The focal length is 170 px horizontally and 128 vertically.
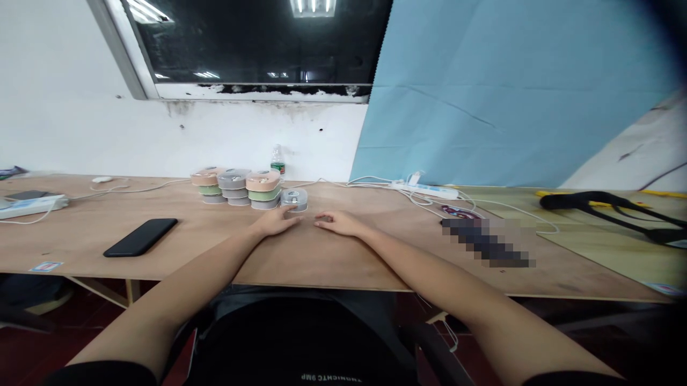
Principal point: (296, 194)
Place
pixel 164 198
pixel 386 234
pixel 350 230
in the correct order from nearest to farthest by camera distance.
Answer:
pixel 386 234
pixel 350 230
pixel 164 198

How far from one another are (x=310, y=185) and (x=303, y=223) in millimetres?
308

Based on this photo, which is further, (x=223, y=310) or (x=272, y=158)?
(x=272, y=158)

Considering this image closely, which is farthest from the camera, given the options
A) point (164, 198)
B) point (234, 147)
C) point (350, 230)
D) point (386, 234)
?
point (234, 147)

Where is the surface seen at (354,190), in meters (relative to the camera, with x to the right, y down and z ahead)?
(0.248, -0.020, 0.728)

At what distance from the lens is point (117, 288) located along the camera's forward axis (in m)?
0.572

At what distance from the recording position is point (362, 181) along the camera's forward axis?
2.634 ft

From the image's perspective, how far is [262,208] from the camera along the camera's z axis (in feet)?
1.856

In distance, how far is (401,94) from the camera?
1.947 ft

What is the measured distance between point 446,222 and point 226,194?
684mm

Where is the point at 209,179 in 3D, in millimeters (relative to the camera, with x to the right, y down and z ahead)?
(-284, -59, 555)

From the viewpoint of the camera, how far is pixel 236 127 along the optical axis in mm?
680

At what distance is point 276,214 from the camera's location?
41.9cm

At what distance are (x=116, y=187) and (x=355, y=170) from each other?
102.4 cm

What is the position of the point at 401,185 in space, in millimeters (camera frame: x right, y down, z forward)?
(460, -46, 747)

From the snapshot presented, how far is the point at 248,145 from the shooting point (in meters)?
0.731

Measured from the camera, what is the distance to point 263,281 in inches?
12.63

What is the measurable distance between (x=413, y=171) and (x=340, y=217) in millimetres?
579

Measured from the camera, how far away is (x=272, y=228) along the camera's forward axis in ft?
1.284

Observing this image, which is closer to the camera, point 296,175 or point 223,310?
point 223,310

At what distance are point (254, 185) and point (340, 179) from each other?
451 mm

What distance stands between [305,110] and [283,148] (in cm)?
20.3
